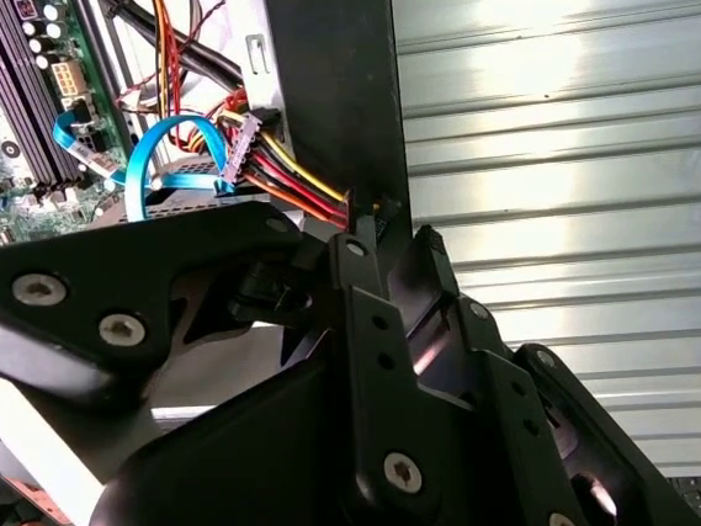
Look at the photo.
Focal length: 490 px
### The surface at (546, 160) vs the surface at (35, 296): is the first one nearer the camera?
no

### i need the depth for the surface at (556, 166)
Use millimetres. Tell me briefly.
329 mm.

### From the camera, how far is the surface at (40, 59), in millimetres? Tell me briefly.
Around 292 mm.

### Estimate the distance from the camera to the surface at (447, 186). Use millimetres. Answer in a sentence.
It's about 343 mm away.

